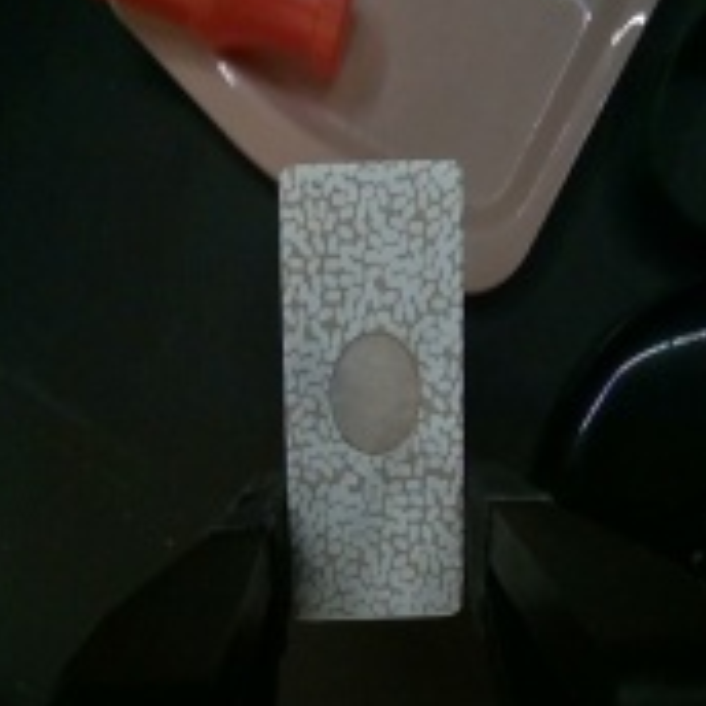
Question: Nearer to camera: the pink plate at x=547, y=92, or the white speckled block at x=371, y=379?
Answer: The white speckled block.

Question: Nearer to camera: the surface at x=662, y=252, or the surface at x=420, y=330?
Answer: The surface at x=420, y=330.

Question: Nearer to camera: the surface at x=424, y=457, or the surface at x=59, y=260?
Answer: The surface at x=424, y=457.

